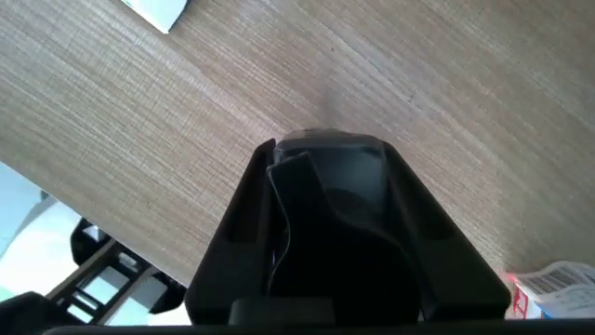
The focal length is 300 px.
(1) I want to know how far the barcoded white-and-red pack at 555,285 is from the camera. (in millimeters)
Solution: 197 mm
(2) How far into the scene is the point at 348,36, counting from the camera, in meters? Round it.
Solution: 0.19 m
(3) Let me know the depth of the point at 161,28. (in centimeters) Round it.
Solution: 19 cm
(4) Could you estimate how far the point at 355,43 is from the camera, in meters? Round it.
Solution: 0.19 m
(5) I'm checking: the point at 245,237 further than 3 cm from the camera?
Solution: yep
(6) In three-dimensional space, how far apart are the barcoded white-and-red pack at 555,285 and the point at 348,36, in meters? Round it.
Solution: 0.21 m
